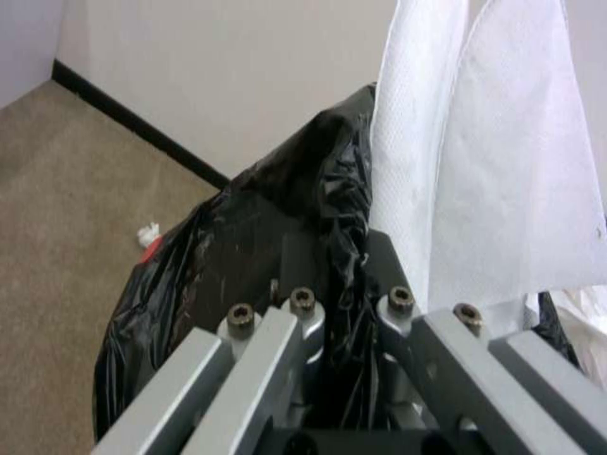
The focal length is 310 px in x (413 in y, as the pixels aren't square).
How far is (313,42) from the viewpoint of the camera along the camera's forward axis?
1.00m

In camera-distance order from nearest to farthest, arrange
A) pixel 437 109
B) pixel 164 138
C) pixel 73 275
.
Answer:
pixel 437 109 < pixel 73 275 < pixel 164 138

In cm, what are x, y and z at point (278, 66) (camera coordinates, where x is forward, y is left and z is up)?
(101.7, 7.8, 39.6)

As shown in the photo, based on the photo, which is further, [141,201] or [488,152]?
[141,201]

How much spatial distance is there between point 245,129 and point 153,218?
397mm

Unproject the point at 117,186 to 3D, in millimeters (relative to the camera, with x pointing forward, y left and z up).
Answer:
(851, 512, 83)

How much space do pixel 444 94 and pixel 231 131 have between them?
3.296 ft

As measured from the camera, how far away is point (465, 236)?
16.9 cm

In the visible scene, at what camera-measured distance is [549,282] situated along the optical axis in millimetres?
168

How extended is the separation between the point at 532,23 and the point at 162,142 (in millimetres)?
1066

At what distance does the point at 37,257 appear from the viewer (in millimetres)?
626

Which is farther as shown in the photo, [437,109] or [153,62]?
[153,62]

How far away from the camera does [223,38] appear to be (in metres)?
0.97

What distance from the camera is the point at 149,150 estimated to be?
100.5cm

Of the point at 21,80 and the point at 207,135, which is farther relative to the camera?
the point at 207,135

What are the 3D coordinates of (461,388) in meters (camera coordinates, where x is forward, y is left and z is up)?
(0.066, -0.035, -0.027)

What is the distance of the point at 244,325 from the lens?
3.35 inches

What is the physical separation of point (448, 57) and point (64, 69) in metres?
1.17

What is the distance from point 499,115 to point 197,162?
1031 millimetres

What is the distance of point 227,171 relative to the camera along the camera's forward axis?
113.6 centimetres

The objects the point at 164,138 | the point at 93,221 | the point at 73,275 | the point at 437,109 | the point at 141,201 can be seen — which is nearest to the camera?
the point at 437,109

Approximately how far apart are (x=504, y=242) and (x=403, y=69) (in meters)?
0.10

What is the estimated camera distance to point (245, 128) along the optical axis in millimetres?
1086
